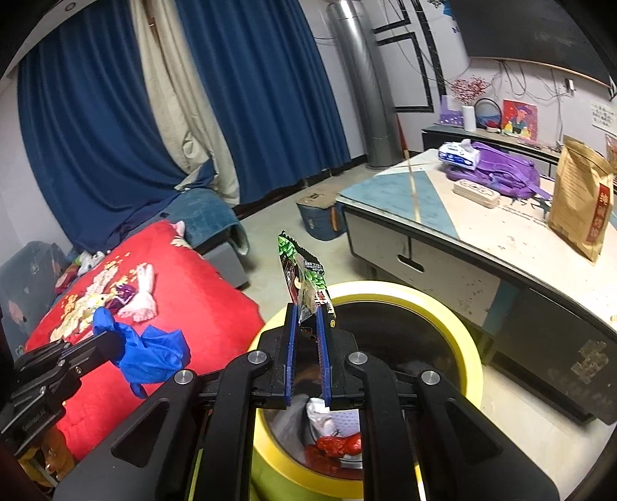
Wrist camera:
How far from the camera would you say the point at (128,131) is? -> 119.8 centimeters
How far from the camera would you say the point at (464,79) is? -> 111.3 centimeters
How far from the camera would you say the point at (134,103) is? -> 112.5 centimeters
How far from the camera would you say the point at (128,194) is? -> 137.0 centimeters
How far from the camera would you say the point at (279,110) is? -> 170.8 centimeters
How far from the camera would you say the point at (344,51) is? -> 155.1 centimeters
